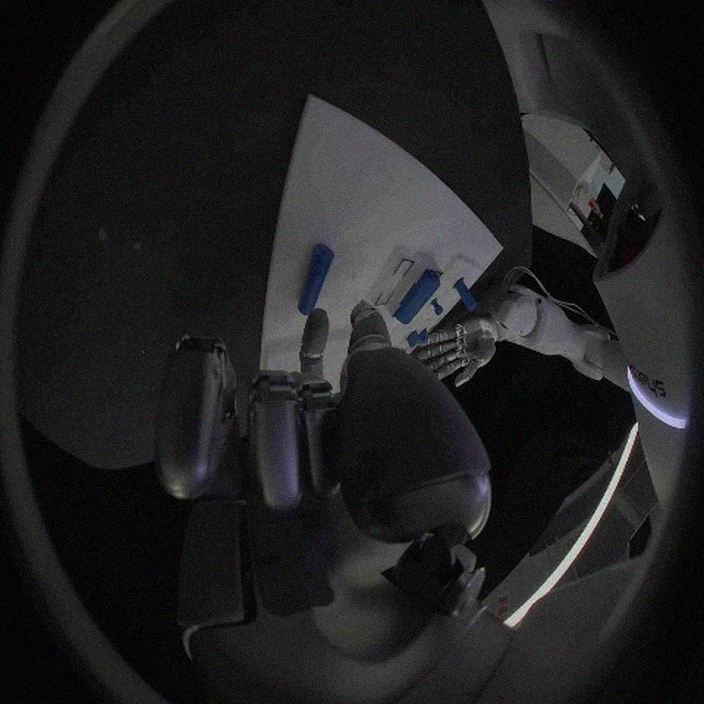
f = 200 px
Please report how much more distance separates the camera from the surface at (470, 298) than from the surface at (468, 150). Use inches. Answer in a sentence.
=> Compared with the surface at (468, 150), the surface at (470, 298) is farther from the lens by 5.5 in.
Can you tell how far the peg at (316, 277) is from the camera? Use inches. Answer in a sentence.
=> From where the picture was taken, the peg at (316, 277) is about 5.2 in away.
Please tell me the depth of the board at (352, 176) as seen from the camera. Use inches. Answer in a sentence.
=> The board at (352, 176) appears at a camera distance of 3.9 in.
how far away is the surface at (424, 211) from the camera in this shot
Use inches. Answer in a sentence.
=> The z-distance from the camera to the surface at (424, 211) is 5.6 in.
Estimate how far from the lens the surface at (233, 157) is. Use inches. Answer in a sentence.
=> Measured from the camera, the surface at (233, 157) is 2.7 in away.
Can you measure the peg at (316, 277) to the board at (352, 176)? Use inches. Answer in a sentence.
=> The segment joining the peg at (316, 277) and the board at (352, 176) has a length of 2.3 in.
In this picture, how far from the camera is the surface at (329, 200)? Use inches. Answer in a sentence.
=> The camera is separated from the surface at (329, 200) by 4.1 in.
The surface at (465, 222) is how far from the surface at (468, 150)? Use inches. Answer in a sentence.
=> The surface at (468, 150) and the surface at (465, 222) sit about 3.0 in from each other.
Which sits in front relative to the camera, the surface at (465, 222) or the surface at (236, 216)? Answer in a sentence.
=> Out of the surface at (465, 222) and the surface at (236, 216), closest to the camera is the surface at (236, 216).
